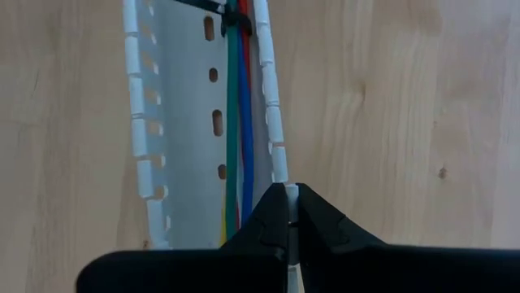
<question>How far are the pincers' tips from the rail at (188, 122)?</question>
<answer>2.6 inches.</answer>
